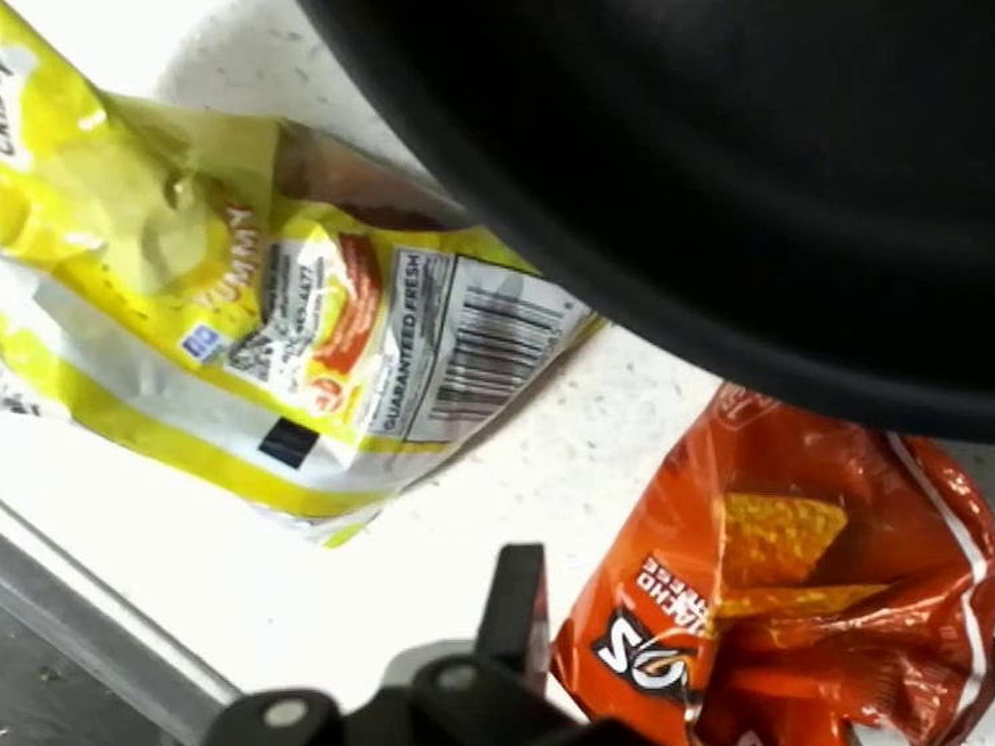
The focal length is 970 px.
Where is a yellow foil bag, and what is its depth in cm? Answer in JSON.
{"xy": [154, 270], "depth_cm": 18.1}
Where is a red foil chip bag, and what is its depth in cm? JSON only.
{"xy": [780, 621], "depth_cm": 21.0}
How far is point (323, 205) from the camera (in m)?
0.193
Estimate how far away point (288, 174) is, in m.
0.200
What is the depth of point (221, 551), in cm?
30.7
